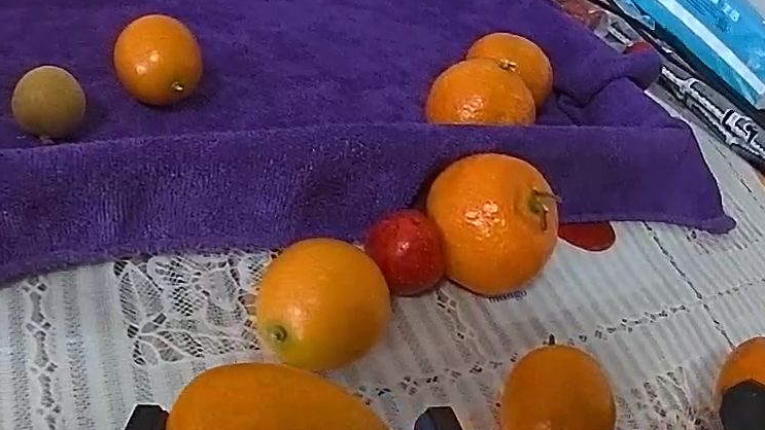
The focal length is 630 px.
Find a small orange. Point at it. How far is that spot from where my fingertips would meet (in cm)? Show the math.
Where the fingertips would meet: at (291, 425), depth: about 13.1 cm
Small orange: at (489, 203), depth: about 17.9 cm
Ahead = object depth - fingertip depth = 17.9 - 13.1 = 4.8 cm
Right of the fingertips: about 5.8 cm
Down from the fingertips: about -5.2 cm
Straight-line distance = sqrt(ahead^2 + right^2 + down^2) = sqrt(4.8^2 + 5.8^2 + (-5.2)^2) = 9.1 cm
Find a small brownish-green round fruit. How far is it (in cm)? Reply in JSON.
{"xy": [48, 101], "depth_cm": 19.6}
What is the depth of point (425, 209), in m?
0.195
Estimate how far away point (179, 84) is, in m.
0.219
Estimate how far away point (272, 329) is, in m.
0.157
